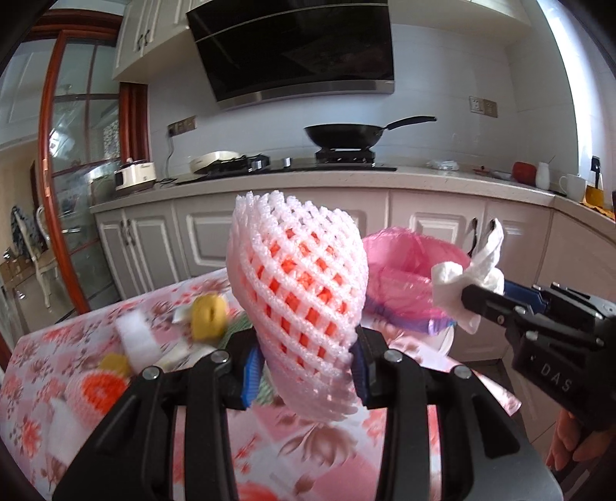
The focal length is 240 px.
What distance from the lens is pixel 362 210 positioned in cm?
63.0

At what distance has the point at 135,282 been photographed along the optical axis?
3.453ft

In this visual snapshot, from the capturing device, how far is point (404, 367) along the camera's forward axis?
7.0 centimetres

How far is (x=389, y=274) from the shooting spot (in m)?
0.325

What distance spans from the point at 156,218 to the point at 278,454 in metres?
0.957

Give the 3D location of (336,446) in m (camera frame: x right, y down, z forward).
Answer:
(0.029, 0.189, 0.174)

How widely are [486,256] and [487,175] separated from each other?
971mm

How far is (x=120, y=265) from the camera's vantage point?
1043mm

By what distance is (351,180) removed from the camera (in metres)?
0.579

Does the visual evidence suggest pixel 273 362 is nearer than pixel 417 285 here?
Yes

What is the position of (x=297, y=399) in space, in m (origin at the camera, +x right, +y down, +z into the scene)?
(-0.004, 0.067, 0.094)

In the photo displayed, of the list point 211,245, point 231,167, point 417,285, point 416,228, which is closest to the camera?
point 417,285

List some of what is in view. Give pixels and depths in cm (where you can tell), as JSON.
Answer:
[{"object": "tissue wad", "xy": [468, 278], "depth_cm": 13.5}, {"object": "white foam fruit net", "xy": [297, 293]}, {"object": "pink bag", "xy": [404, 278], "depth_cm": 31.2}, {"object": "floral table", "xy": [308, 436], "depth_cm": 18.8}, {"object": "yellow peel", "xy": [208, 316], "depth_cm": 31.7}]

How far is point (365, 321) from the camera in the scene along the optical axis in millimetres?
352

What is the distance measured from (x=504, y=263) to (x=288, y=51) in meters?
1.197

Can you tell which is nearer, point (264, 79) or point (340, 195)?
point (340, 195)

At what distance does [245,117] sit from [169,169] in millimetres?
674

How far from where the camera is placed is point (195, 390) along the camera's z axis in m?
0.058
